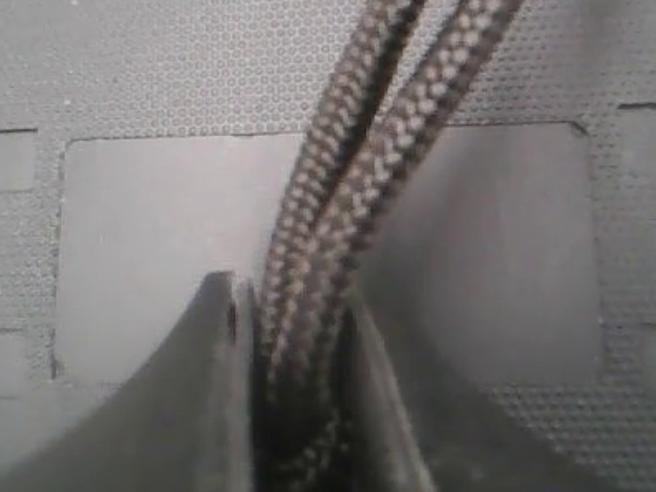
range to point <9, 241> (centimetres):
14.5
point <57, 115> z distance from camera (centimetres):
14.6
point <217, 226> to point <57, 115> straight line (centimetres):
3.7
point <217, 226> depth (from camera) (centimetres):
14.1
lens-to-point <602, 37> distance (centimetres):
13.5
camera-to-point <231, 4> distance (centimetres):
14.3
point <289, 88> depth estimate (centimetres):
14.0
